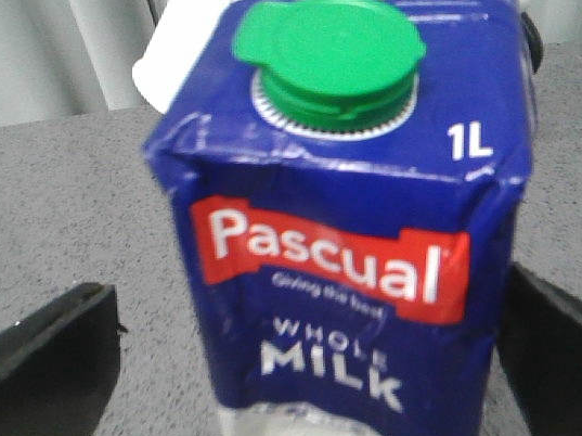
Input: Distance from camera: which is greater, the surface at (309,338) or the surface at (173,338)?
Output: surface at (173,338)
Input: What depth would a depth sensor at the camera report for the surface at (373,325)? Report lengths in meters. Number only.
Output: 0.111
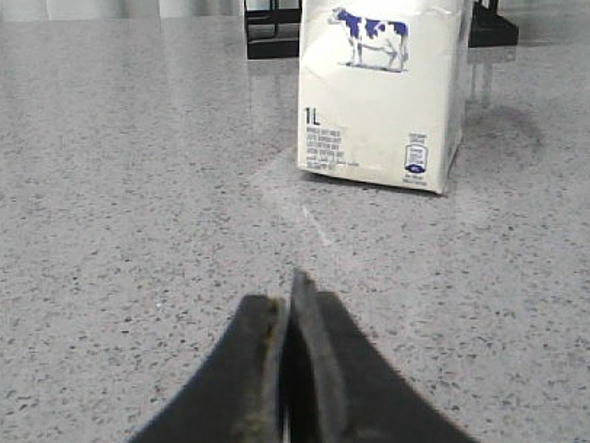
Input: Distance from camera: which is greater, the surface at (256,265) or the surface at (87,405)?
Output: surface at (256,265)
Input: What depth would a depth sensor at the camera report for the surface at (432,388)? Report lengths in meters. Number only.
Output: 0.228
